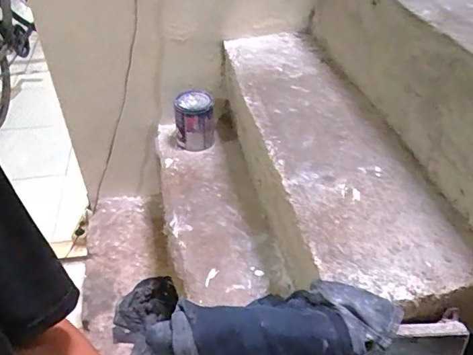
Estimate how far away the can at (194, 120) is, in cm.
124.7
